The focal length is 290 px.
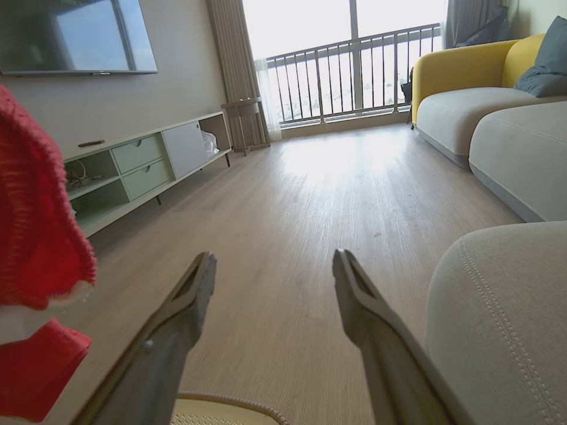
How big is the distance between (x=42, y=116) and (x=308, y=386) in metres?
1.685

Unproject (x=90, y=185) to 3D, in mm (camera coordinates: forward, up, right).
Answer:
(1325, 126, -910)

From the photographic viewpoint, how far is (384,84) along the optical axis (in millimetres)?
3146

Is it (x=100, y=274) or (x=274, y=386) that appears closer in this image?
(x=274, y=386)

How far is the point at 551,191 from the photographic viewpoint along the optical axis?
0.802m

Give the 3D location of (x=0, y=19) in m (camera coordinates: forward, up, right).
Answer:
(1.163, 0.857, -1.247)

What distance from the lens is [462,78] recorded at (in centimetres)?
207.4

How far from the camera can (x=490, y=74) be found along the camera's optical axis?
77.07 inches

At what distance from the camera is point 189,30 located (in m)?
2.645

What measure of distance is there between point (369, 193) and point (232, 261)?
78.8 cm

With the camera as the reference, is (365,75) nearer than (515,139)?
No

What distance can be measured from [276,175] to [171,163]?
0.711 meters

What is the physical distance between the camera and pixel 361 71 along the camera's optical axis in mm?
3147

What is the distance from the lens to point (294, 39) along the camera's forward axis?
3.154 m

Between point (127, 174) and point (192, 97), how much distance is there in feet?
4.554

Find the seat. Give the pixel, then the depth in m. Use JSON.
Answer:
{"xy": [538, 319], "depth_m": 0.287}

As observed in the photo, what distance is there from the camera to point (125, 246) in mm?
1435

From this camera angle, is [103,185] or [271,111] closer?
[103,185]
